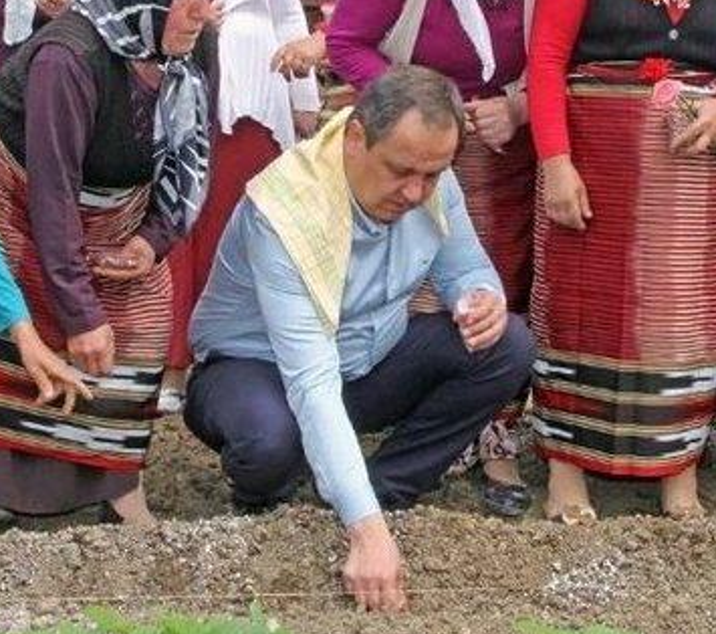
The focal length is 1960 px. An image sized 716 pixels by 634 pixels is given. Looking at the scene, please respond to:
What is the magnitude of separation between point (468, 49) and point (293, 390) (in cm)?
107

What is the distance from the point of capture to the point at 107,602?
3.43 metres

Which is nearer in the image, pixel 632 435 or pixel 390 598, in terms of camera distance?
pixel 390 598

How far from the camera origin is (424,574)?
3.57m

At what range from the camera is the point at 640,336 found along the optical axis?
4.11 meters

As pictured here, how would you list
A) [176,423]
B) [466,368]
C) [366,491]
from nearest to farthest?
[366,491] → [466,368] → [176,423]

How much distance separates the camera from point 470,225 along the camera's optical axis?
13.1 ft

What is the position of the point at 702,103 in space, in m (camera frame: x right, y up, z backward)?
(0.71, 0.44, -4.00)

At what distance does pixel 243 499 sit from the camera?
408 centimetres

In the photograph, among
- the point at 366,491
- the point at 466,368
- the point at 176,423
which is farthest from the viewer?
the point at 176,423

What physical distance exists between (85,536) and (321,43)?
142 cm

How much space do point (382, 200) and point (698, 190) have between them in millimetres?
829

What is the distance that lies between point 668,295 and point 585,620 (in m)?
0.90

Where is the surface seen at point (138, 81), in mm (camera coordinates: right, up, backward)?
(-435, 464, -3854)

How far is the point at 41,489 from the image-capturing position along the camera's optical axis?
4120 mm

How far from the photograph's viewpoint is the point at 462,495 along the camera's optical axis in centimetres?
447

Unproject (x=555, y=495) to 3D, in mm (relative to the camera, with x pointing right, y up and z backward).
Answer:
(432, -390, -4290)

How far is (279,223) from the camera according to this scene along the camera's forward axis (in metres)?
3.59

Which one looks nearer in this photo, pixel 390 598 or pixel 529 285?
pixel 390 598

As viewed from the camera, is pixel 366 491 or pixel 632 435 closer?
pixel 366 491

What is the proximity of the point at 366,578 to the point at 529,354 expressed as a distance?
0.85 meters

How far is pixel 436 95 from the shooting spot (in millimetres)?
3396

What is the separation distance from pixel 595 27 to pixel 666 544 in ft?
3.53
